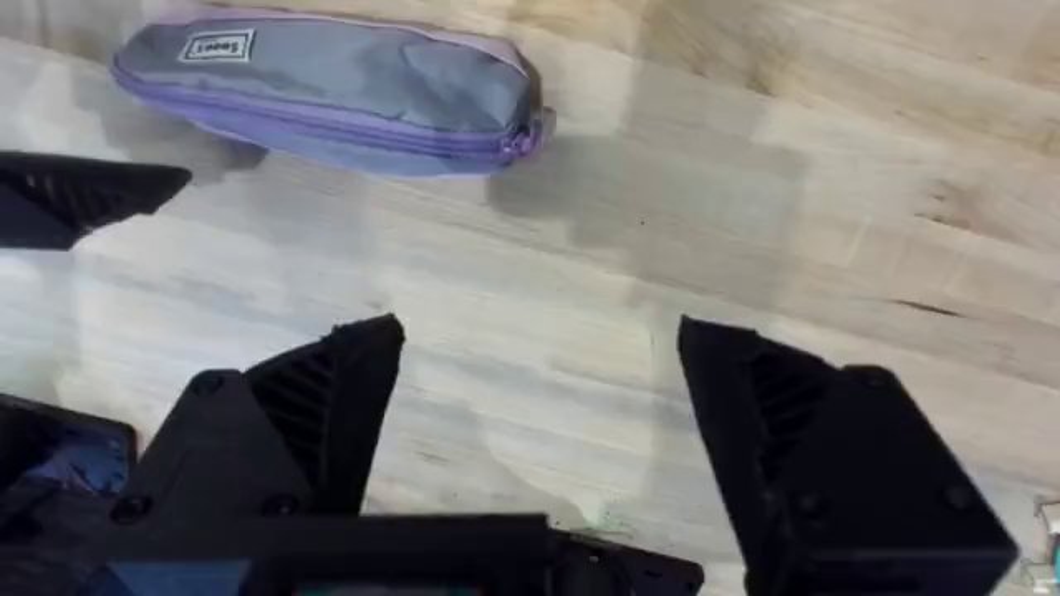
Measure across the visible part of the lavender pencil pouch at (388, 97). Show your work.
Physical size ≈ 23.8 cm
Edge pixels: (114, 64), (551, 118)
Size in pixels = √((551 − 114)² + (118 − 64)²) = 440 px
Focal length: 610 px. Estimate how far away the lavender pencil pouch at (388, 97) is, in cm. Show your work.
Distance from the camera = focal length × physical size / size in pixels = 610 × 23.8 / 440 = 33.0 cm
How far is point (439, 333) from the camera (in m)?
0.451
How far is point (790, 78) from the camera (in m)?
0.364
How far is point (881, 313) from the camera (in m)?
0.422
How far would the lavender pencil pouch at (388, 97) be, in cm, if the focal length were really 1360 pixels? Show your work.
Distance from the camera = focal length × physical size / size in pixels = 1360 × 23.8 / 440 = 73.6 cm
